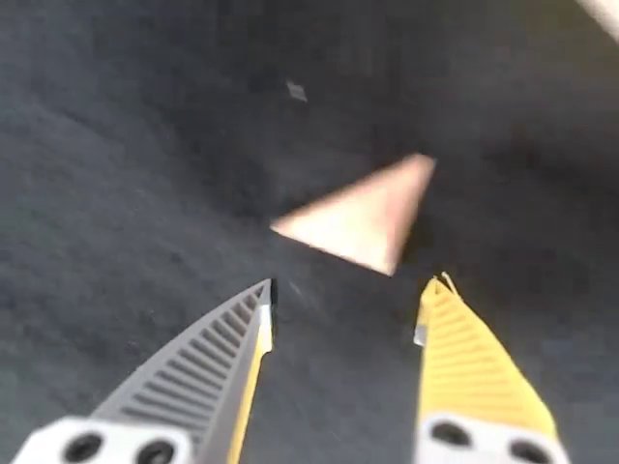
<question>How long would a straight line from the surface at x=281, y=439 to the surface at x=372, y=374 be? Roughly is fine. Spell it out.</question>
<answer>five centimetres</answer>
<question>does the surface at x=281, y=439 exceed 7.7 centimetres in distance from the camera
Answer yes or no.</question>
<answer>yes</answer>
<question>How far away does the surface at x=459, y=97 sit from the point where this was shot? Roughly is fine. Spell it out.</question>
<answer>thirteen centimetres</answer>
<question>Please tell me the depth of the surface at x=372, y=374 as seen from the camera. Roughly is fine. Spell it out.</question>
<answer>seventeen centimetres</answer>
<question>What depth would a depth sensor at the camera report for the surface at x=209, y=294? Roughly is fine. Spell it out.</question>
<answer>sixteen centimetres</answer>
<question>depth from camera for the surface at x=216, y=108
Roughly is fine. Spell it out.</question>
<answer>fourteen centimetres</answer>
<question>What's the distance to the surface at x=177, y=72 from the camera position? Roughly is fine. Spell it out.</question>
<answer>thirteen centimetres</answer>
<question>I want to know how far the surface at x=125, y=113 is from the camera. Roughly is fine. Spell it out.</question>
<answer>fourteen centimetres</answer>
